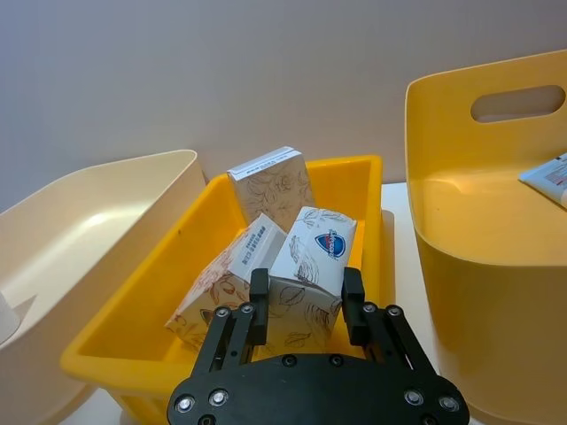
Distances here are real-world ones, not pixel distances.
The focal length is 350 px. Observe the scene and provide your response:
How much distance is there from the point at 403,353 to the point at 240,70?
35.2 centimetres

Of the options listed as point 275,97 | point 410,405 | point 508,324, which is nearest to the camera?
point 410,405

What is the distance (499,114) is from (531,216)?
0.11 meters

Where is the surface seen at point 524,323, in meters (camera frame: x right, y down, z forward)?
(0.089, 0.041, 0.128)

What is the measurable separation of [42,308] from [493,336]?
0.42 meters

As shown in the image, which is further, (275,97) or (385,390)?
(275,97)

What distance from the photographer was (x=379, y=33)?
1.115 ft

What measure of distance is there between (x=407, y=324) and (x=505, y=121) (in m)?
0.30

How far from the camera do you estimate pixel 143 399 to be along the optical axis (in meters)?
0.19

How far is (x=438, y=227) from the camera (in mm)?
327

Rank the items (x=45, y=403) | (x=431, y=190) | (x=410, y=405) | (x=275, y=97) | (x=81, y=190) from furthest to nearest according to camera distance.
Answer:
(x=81, y=190) → (x=275, y=97) → (x=431, y=190) → (x=45, y=403) → (x=410, y=405)

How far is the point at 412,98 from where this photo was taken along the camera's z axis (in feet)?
1.11

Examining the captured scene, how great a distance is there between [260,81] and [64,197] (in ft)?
1.13

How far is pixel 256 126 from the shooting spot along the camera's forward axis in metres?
0.43

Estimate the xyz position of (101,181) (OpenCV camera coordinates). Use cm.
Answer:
(-27.8, -4.7, 52.4)

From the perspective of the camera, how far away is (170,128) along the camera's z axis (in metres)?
0.46

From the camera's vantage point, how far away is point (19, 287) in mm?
424

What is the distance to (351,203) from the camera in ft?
1.14

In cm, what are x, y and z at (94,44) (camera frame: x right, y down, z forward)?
(-23.3, -20.5, 42.1)

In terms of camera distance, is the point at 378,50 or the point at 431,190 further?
the point at 431,190

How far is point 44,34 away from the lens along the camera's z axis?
0.43 meters

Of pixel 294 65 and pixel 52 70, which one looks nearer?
pixel 294 65

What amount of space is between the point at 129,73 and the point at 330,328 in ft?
1.34
